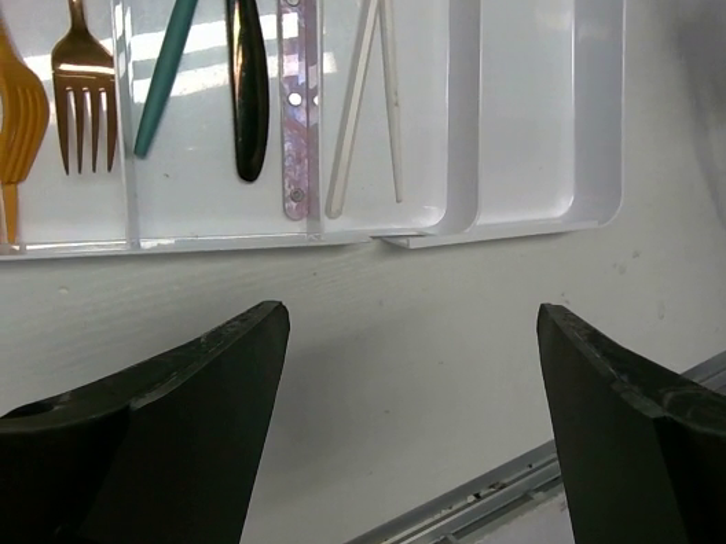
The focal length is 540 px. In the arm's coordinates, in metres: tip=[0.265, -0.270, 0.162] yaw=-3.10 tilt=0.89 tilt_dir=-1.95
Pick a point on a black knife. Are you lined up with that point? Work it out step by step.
Black knife: pixel (249, 51)
Where the gripper would land if lowered vertically: (293, 262)
Gap right in the image ≈ -0.022 m
Gap up in the image ≈ 0.102 m
Image right, in the arm's axes = (cos(yaw), sin(yaw)) = (cos(-3.10), sin(-3.10)) = (-0.999, -0.042)
Image up, in the arm's axes = (-sin(yaw), cos(yaw)) = (0.042, -0.999)
Move = gap right * image right + gap up * image up = -0.022 * (-0.999, -0.042) + 0.102 * (0.042, -0.999) = (0.026, -0.101) m
Target = tip + move = (0.265, -0.270) + (0.026, -0.101) = (0.291, -0.371) m
Length of the move = sqrt(0.026^2 + (-0.101)^2) = 0.104 m
Lined up (within 0.02 m)? 0.104 >= 0.02, so no
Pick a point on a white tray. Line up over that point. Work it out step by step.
White tray: pixel (517, 51)
Where the gripper would land if lowered vertically: (293, 262)
Gap right in the image ≈ 0.130 m
Gap up in the image ≈ 0.121 m
Image right, in the arm's axes = (cos(yaw), sin(yaw)) = (cos(-3.10), sin(-3.10)) = (-0.999, -0.042)
Image up, in the arm's axes = (-sin(yaw), cos(yaw)) = (0.042, -0.999)
Move = gap right * image right + gap up * image up = 0.130 * (-0.999, -0.042) + 0.121 * (0.042, -0.999) = (-0.125, -0.126) m
Target = tip + move = (0.265, -0.270) + (-0.125, -0.126) = (0.140, -0.396) m
Length of the move = sqrt((-0.125)^2 + (-0.126)^2) = 0.177 m
Lined up before the move (within 0.02 m)? 0.177 >= 0.02, so no
